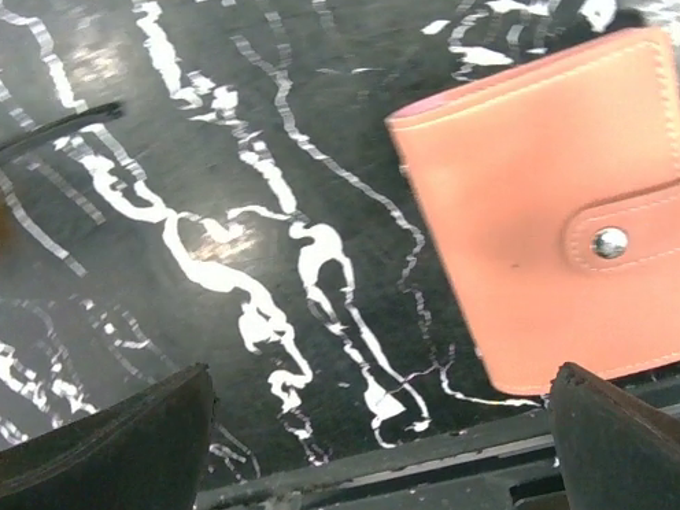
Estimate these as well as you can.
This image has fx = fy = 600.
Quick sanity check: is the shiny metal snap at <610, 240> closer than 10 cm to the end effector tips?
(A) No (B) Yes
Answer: (B) Yes
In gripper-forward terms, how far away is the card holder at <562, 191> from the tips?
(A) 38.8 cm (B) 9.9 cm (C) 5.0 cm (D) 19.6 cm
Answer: (C) 5.0 cm
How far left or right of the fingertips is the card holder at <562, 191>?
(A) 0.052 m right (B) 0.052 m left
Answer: (A) 0.052 m right
